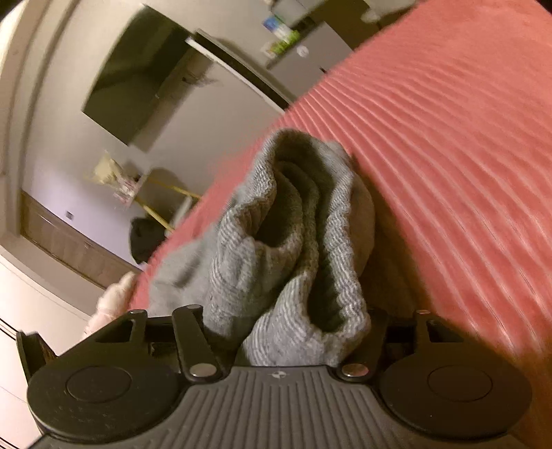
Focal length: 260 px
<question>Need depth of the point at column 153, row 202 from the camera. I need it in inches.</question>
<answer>about 81.2 inches</answer>
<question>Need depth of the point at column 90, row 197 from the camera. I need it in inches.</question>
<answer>about 77.2 inches</answer>
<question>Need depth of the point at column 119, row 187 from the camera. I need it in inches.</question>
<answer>about 62.7 inches</answer>
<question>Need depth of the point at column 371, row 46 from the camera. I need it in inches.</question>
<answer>about 13.8 inches</answer>
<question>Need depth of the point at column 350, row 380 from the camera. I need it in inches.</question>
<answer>about 2.1 inches</answer>
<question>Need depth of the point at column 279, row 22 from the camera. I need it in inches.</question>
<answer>about 43.4 inches</answer>
